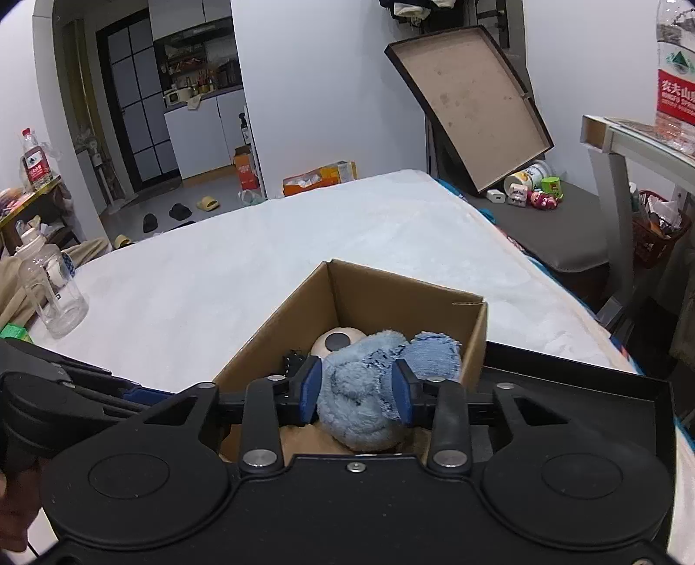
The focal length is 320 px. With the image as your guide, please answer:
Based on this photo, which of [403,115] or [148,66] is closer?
[403,115]

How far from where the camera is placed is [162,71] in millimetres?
2128

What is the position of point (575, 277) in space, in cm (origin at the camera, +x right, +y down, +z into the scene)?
(36.3, -1.2, 44.7)

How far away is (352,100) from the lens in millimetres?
1416

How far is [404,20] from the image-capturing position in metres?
1.06

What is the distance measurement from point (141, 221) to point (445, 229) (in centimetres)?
237.6

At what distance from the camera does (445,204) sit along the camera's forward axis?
0.59m

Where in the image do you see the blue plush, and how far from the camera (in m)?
(361, 391), 0.223 m

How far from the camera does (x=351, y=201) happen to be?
0.66 m

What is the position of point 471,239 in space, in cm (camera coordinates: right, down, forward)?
(18.2, -7.2, 48.7)

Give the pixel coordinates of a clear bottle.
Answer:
(54, 291)

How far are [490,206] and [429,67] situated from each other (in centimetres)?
36.5

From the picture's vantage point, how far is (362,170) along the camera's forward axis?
1.62 meters

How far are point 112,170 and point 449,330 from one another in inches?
139.12

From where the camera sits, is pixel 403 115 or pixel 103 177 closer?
pixel 403 115

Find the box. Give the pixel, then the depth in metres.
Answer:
(278, 330), 0.258 metres

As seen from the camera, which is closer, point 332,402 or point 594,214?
point 332,402

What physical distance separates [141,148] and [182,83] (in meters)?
0.79

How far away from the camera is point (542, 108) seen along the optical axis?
2.531ft

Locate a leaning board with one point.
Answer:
(469, 100)

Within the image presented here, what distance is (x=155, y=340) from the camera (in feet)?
1.28
